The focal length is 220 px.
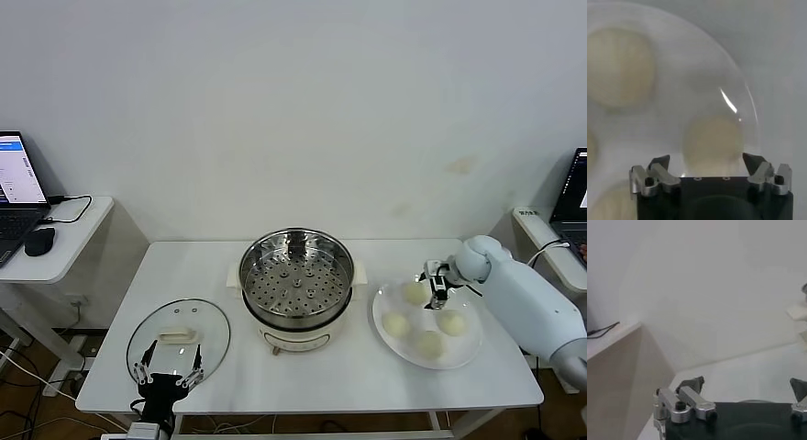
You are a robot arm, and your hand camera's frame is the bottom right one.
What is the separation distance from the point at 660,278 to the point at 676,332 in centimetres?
18.6

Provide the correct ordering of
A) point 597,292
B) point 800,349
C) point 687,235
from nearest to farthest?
point 800,349, point 687,235, point 597,292

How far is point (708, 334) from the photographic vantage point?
2.496ft

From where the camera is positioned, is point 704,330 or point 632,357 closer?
point 704,330

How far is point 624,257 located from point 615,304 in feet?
0.52

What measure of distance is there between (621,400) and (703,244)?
657mm

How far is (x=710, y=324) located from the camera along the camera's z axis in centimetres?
74.9

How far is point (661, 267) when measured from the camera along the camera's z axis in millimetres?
736

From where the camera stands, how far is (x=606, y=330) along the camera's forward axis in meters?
0.78

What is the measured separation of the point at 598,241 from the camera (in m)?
0.77

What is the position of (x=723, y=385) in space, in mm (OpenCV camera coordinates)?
(74, 153, 619)

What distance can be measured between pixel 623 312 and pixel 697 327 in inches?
10.13

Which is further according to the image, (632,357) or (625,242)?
(632,357)

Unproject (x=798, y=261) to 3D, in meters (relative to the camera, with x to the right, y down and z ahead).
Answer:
(0.302, -0.205, 0.623)

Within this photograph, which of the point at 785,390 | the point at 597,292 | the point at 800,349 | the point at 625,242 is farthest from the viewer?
the point at 597,292

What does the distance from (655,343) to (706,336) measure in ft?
0.60

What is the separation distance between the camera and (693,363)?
0.81m

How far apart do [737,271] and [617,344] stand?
1.616 ft

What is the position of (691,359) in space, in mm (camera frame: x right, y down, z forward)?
(-17, 103, 804)

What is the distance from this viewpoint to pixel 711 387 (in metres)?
0.64

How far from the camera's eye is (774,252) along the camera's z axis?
635 millimetres

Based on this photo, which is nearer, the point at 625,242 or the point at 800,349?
the point at 800,349

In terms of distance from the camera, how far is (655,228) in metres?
0.71
